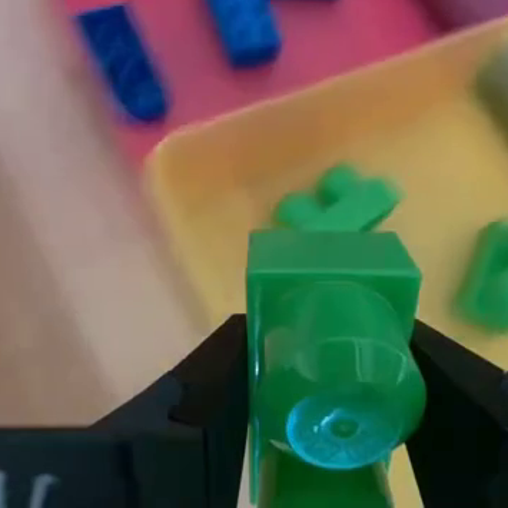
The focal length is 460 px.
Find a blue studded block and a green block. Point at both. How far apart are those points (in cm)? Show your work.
Blue studded block: pixel (106, 23), depth ≈ 24.3 cm
Green block: pixel (501, 288), depth ≈ 24.2 cm
Gap across the image ≈ 25.0 cm
Depth gap = 24.3 - 24.2 = 0.1 cm
Distance = √(gap across the image² + depth gap²) = √(25.0² + 0.1²) = 25.0 cm
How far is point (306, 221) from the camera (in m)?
0.232
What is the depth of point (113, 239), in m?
0.241
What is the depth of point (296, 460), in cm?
8.1
